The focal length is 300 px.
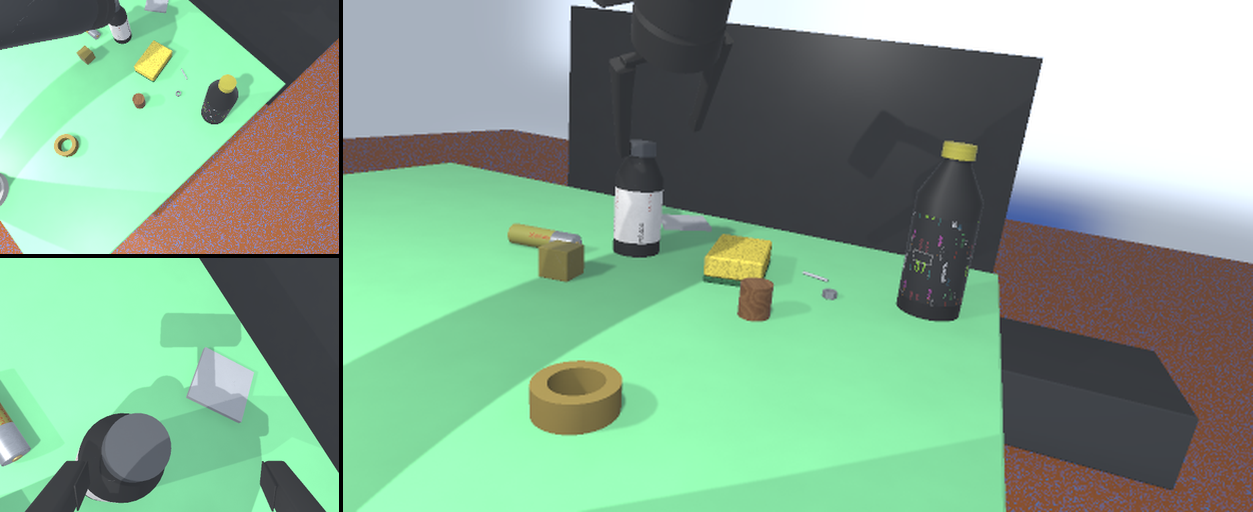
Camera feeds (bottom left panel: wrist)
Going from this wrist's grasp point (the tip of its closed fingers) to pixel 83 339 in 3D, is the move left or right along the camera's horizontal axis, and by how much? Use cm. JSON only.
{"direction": "left", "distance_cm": 7.9}

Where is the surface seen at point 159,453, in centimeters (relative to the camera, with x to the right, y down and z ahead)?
(-0.4, 3.1, 13.3)

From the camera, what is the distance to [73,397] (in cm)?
24.6

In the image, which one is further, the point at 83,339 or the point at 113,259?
the point at 113,259

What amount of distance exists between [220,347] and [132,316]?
9.6cm

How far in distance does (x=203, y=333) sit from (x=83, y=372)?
5.15 inches

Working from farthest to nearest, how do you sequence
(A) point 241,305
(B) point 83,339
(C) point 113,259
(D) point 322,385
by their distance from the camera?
1. (A) point 241,305
2. (D) point 322,385
3. (C) point 113,259
4. (B) point 83,339

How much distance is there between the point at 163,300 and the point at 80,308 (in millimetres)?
86

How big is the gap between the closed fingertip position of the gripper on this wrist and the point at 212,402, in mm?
160

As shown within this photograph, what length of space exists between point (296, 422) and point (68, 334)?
243 millimetres

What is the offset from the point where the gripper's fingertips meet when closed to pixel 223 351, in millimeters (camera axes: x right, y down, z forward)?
(55, -73, 185)

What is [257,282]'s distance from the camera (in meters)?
0.661

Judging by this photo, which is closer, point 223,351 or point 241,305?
point 223,351

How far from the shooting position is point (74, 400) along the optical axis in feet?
0.805

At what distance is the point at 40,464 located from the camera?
0.221m

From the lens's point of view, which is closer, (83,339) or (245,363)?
(83,339)

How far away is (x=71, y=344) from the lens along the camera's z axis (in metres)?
0.261

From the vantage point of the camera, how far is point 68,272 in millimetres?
285

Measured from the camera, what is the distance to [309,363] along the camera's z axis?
2.083 feet

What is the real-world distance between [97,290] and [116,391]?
0.340ft

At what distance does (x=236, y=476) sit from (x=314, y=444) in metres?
0.102

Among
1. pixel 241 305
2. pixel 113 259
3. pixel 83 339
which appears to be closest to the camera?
pixel 83 339

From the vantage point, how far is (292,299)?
0.607m

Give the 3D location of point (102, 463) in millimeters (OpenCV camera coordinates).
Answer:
(-32, 37, 140)

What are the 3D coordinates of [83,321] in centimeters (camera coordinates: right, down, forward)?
(-7.9, -5.8, 27.2)

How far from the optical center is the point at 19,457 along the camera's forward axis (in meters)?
0.207
